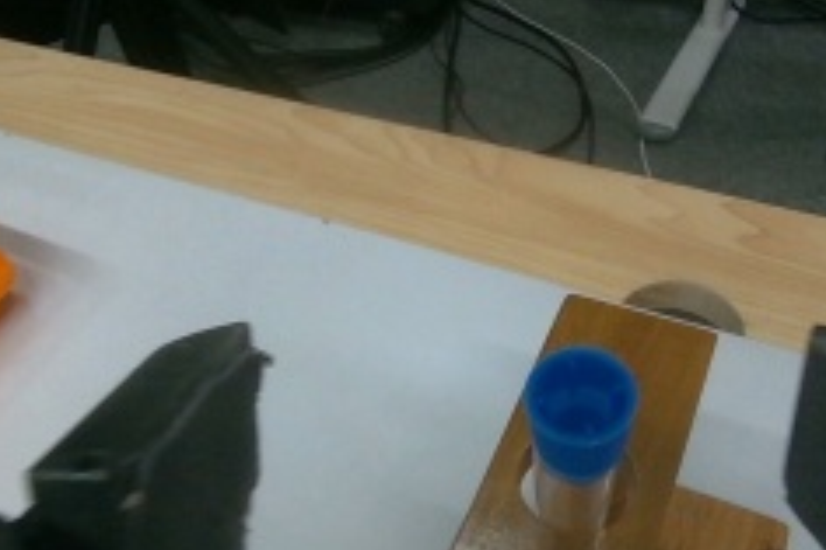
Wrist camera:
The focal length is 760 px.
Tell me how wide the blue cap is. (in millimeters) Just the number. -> 15
